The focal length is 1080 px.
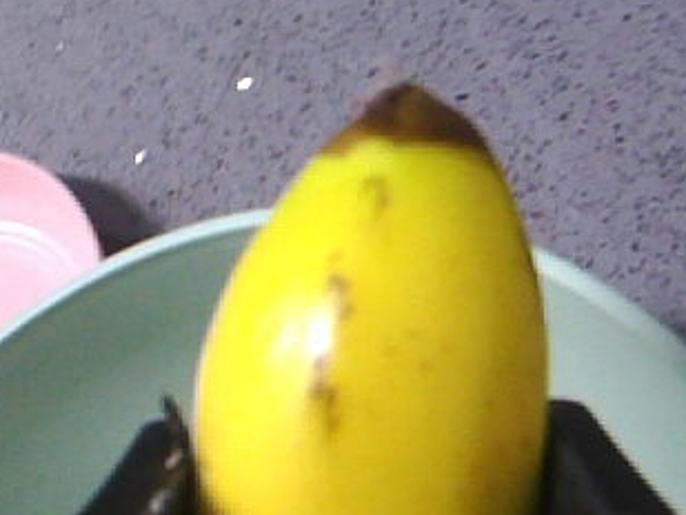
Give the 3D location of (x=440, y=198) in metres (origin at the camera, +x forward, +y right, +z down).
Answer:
(0.106, 0.010, -0.006)

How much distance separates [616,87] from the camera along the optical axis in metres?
0.30

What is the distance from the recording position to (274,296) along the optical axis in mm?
103

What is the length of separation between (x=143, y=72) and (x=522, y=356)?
1.063 feet

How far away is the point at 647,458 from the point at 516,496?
0.283 feet

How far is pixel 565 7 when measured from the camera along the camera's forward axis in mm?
327

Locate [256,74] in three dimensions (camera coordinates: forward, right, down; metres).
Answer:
(0.375, -0.030, -0.064)

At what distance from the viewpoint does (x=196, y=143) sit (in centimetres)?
37.1

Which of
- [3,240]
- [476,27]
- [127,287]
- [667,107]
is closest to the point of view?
[127,287]

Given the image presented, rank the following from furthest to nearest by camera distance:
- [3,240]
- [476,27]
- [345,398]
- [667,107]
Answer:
[3,240], [476,27], [667,107], [345,398]

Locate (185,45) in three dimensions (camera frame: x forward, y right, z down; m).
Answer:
(0.401, -0.059, -0.079)

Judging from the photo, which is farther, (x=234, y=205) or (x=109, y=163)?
(x=109, y=163)

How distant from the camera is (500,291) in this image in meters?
0.10

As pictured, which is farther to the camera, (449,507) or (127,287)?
(127,287)

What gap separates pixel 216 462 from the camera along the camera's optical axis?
0.10 m

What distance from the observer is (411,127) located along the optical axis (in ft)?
0.36

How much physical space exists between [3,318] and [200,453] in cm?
27.3

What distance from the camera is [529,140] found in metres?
0.31

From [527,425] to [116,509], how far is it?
0.126 ft

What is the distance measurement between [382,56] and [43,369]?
0.575 ft

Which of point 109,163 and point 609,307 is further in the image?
point 109,163

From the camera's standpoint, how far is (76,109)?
0.41 m
